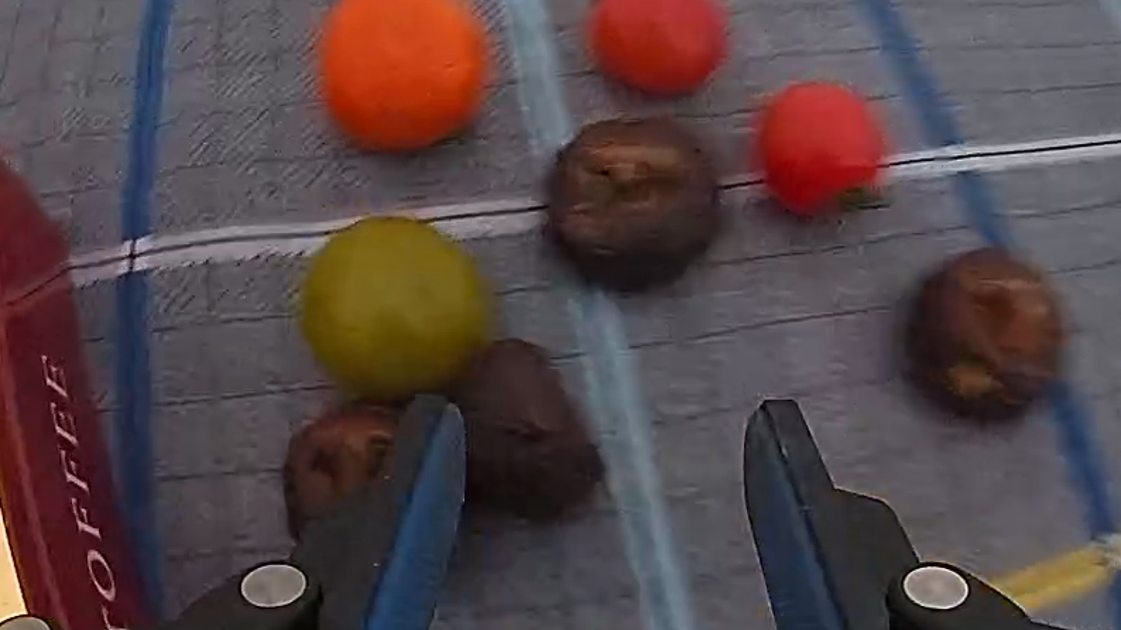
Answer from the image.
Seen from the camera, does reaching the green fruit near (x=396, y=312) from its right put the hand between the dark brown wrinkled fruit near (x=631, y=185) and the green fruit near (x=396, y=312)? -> Yes
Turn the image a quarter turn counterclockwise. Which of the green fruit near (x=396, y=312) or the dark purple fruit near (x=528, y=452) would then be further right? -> The dark purple fruit
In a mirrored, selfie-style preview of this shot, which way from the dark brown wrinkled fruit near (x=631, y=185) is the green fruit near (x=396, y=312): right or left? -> Right
